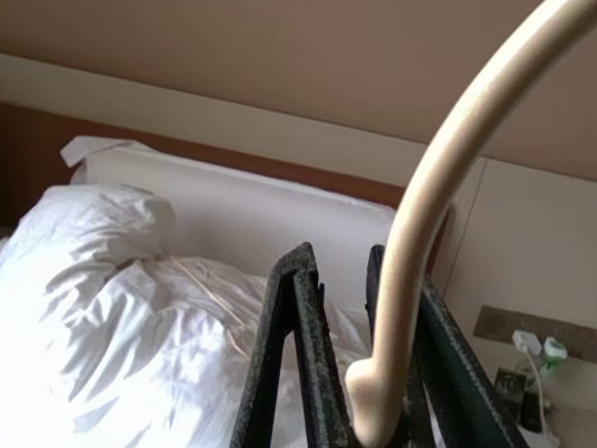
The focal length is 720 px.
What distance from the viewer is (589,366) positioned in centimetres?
184.5

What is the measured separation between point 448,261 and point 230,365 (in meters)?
0.91

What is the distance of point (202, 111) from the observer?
5.532 feet

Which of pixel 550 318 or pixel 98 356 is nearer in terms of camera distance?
pixel 98 356

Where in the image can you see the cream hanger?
[467, 128]

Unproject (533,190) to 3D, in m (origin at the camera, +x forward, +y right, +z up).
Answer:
(1.722, 0.556, 0.076)

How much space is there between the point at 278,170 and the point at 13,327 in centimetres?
64.0

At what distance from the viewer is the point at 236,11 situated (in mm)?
1631

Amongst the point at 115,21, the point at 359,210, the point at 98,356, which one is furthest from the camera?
the point at 115,21

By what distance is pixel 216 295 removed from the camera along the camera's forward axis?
1.14 m

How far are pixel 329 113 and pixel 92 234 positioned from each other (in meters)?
0.76

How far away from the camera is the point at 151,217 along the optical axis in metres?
1.19

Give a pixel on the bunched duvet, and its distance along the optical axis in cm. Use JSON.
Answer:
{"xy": [100, 372], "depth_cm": 96.6}

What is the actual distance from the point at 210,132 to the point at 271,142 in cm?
14.4

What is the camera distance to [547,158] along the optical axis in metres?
1.71

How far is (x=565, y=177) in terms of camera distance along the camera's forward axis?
1.72 metres

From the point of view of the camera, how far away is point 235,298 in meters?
1.18

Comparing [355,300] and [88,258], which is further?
[355,300]

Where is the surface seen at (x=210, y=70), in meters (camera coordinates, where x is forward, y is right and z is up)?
(1.673, -0.201, 0.345)
